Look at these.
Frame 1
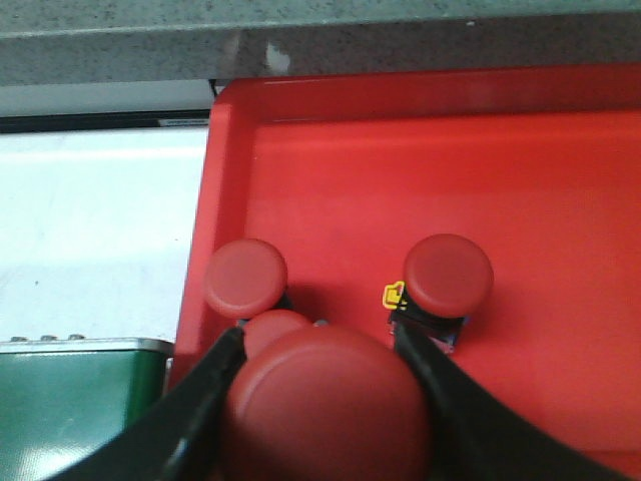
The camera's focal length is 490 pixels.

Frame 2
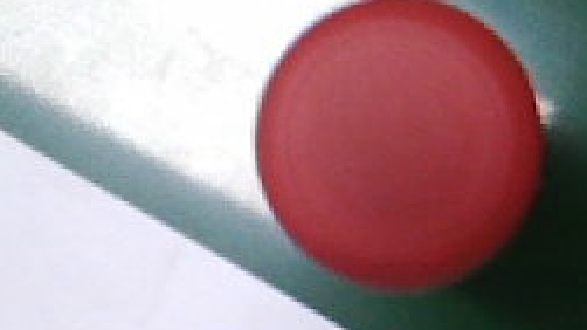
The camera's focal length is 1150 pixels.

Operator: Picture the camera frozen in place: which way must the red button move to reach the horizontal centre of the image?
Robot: left
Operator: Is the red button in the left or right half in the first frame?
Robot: right
